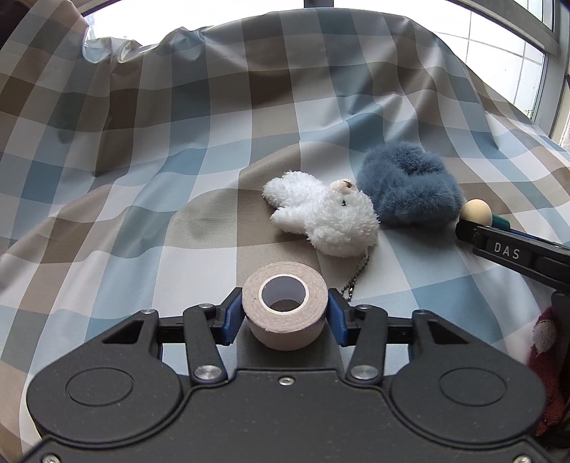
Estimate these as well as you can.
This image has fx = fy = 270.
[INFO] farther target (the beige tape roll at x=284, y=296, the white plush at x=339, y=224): white plush
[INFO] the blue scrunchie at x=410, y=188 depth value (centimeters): 19.4
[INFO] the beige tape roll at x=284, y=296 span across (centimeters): 4.1
